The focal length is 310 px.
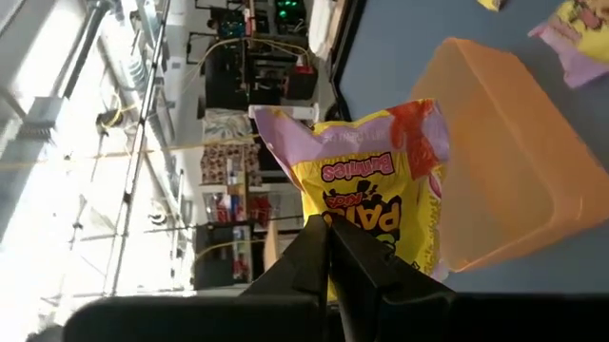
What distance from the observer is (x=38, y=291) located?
243.6 centimetres

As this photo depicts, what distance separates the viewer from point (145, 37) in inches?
165.66

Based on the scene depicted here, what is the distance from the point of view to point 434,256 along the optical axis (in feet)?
0.373

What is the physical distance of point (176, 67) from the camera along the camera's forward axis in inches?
172.55

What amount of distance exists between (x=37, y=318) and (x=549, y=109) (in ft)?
11.058

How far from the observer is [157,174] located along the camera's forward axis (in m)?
4.366

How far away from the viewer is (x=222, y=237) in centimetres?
289.2

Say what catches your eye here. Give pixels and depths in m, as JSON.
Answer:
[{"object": "yellow Sour Patch packet", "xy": [375, 194], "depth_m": 0.106}]

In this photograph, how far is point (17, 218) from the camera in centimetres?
218.3

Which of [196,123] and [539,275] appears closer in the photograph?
[539,275]

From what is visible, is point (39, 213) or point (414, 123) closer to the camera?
point (414, 123)

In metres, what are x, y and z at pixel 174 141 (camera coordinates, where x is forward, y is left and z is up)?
(4.532, 1.948, 0.484)

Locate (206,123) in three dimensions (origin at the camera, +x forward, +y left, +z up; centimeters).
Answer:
(452.9, 146.8, 74.8)

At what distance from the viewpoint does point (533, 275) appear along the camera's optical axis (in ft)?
0.876

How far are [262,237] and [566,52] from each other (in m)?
2.985

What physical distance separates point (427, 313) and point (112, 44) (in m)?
4.764

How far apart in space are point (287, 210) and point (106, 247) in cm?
268.2

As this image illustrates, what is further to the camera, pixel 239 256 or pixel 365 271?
pixel 239 256
